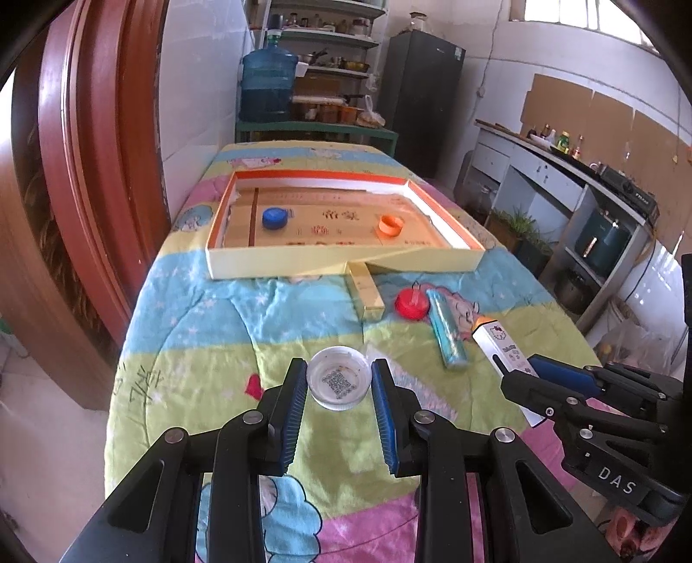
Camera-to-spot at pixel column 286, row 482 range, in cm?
12.0cm
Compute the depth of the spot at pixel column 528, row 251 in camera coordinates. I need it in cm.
115.2cm
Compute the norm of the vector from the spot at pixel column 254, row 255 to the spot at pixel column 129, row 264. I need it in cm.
20.1cm
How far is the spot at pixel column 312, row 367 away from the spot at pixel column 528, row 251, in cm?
146.8cm
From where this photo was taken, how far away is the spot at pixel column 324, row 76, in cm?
181.5cm
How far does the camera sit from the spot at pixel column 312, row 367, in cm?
11.7cm
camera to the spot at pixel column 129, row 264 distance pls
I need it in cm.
26.1cm
